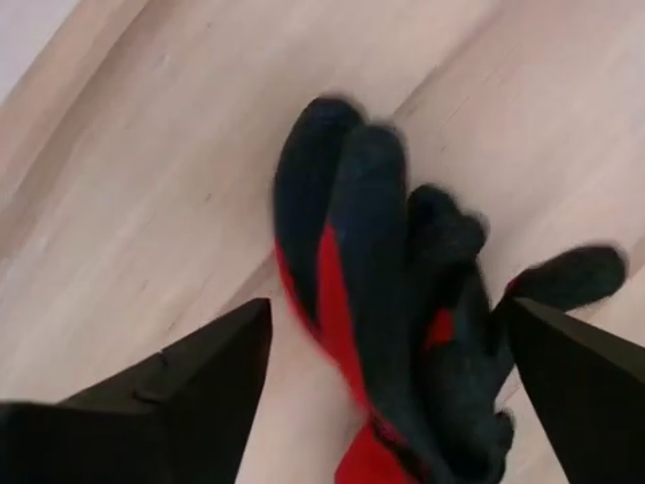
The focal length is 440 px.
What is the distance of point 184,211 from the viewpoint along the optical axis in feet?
0.512

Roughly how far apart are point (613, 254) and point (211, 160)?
132 mm

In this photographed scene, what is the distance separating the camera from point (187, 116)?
14.6 cm

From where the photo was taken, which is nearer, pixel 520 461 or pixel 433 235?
pixel 433 235

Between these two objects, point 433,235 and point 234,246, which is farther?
point 234,246

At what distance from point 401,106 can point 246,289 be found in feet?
0.292

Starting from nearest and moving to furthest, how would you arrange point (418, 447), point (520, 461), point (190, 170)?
point (418, 447) → point (190, 170) → point (520, 461)

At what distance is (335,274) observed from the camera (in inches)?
4.29

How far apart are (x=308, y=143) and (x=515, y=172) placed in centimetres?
9.3

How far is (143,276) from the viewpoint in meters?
0.161

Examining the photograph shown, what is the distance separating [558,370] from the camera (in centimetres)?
8.1

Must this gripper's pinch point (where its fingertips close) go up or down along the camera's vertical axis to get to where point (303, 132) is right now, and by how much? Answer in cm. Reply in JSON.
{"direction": "up", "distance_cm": 5.2}

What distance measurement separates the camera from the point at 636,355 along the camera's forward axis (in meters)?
0.068

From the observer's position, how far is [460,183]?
168 mm

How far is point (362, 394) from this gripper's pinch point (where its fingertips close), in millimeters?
26

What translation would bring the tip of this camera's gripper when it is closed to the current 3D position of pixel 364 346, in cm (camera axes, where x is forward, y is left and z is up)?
(0.5, 0.7, -0.7)

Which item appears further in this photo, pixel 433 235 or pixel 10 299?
pixel 10 299

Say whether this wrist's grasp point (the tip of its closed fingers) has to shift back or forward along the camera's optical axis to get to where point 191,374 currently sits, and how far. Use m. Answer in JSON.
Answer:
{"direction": "back", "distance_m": 0.038}

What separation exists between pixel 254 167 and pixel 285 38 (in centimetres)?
4.3

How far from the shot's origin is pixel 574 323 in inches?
3.30

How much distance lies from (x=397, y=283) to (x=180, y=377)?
63 mm

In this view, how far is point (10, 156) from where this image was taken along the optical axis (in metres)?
0.143

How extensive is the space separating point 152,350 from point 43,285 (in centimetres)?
4.3

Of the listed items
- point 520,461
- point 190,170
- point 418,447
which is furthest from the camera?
point 520,461

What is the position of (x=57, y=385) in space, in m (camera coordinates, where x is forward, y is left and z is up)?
(0.169, 0.099, -0.054)

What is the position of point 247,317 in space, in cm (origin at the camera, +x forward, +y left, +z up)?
(9.4, 1.6, -1.6)

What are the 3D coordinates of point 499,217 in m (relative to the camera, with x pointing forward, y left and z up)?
(0.176, -0.073, 0.010)
